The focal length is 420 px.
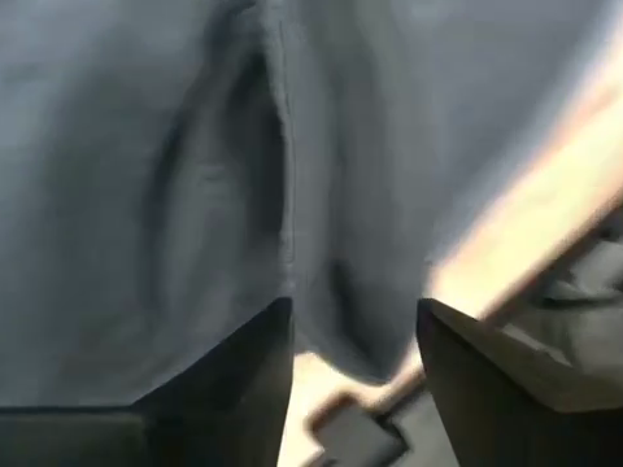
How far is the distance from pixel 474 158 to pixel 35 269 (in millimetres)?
140

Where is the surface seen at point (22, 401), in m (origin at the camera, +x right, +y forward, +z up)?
(-0.086, 0.123, -0.050)

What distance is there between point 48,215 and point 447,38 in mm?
125

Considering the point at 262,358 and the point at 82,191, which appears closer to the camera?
the point at 262,358

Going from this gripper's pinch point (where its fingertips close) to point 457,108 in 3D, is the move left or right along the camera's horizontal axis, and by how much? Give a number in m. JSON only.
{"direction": "right", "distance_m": 0.037}

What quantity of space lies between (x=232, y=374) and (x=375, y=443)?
15.6 centimetres

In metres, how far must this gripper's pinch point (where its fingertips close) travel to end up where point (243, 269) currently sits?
0.039

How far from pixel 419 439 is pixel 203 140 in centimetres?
17.3

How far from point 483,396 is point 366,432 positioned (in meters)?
0.135

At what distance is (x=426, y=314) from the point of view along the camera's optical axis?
0.097 metres

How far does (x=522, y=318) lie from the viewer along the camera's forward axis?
0.603 ft

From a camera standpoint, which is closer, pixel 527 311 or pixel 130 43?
pixel 130 43

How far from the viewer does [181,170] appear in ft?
0.389

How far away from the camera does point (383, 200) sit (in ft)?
0.410

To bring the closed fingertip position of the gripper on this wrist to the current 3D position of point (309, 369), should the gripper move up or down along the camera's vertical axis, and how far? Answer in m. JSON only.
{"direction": "down", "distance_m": 0.034}

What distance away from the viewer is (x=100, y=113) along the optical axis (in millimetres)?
108

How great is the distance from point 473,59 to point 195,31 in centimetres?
8.5

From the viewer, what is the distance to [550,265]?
0.590ft

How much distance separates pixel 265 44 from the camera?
4.40 inches

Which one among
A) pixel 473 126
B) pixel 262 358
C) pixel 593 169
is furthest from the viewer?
pixel 593 169

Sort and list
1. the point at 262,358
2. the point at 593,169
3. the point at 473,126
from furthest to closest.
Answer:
the point at 593,169
the point at 473,126
the point at 262,358

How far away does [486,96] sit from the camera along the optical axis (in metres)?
0.138

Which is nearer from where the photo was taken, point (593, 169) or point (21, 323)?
point (21, 323)

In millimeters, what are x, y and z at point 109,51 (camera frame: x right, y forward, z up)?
(-50, 104, 45)

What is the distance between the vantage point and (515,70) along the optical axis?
0.452 feet

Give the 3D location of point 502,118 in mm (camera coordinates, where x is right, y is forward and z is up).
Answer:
(65, 143, 39)

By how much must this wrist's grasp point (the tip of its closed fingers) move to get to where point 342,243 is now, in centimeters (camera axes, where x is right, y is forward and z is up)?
(-0.1, 1.6, 1.7)
